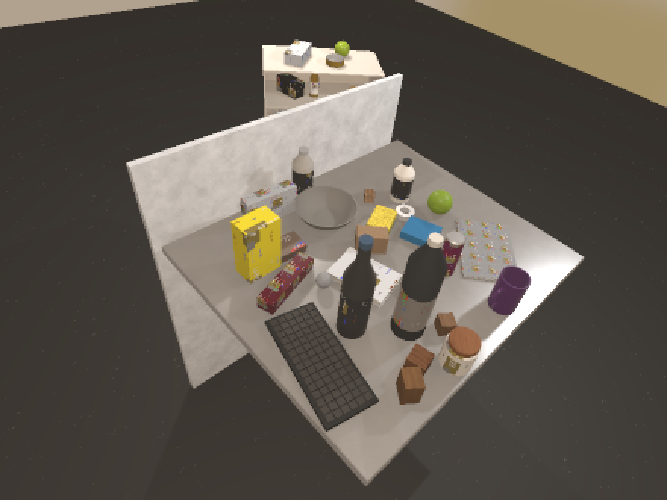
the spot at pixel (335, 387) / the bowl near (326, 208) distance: 61 cm
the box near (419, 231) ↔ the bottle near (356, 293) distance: 45 cm
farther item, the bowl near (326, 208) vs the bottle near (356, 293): the bowl
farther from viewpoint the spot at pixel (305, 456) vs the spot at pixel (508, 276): the spot at pixel (305, 456)
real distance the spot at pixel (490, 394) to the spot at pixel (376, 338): 110 cm
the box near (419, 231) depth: 134 cm
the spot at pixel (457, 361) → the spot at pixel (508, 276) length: 32 cm
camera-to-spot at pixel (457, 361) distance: 100 cm
